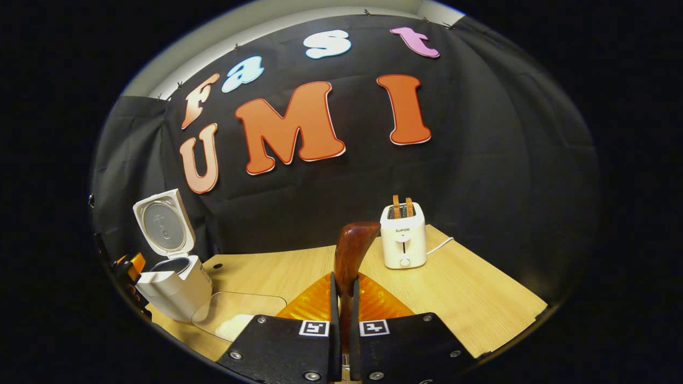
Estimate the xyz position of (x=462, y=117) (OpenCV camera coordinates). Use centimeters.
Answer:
(51.3, -36.8, 53.9)

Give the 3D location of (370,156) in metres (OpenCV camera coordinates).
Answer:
(0.106, -0.151, 0.626)

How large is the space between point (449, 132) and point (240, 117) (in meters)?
0.878

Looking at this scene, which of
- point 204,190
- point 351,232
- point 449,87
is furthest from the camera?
point 204,190

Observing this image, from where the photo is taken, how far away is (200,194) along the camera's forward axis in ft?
2.312

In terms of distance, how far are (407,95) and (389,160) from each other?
31.5cm

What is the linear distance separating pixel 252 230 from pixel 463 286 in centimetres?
86.2

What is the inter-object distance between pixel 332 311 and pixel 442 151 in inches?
28.02

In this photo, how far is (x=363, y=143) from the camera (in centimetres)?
61.5

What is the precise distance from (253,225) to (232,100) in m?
0.683

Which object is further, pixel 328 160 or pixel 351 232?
pixel 328 160

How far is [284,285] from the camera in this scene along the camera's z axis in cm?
51.7

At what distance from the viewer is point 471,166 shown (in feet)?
1.935

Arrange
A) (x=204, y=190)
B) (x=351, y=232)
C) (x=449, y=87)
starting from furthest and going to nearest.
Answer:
(x=204, y=190) > (x=449, y=87) > (x=351, y=232)

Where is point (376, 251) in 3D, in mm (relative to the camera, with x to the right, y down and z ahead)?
(142, 269, 652)

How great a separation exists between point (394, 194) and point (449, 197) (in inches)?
10.20

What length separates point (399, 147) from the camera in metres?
0.612

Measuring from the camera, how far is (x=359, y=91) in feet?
1.841

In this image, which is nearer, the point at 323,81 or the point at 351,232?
the point at 351,232

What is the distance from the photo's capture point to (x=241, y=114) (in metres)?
0.592

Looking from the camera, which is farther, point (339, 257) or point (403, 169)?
point (403, 169)

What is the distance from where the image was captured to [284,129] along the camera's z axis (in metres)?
0.606

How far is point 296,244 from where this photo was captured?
0.731m
